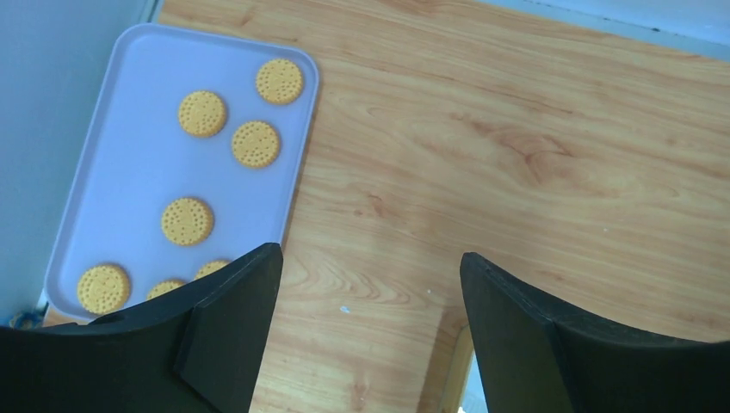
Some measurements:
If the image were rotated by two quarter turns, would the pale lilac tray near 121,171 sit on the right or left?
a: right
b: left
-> a
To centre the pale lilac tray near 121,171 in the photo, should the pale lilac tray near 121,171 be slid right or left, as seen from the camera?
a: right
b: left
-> a
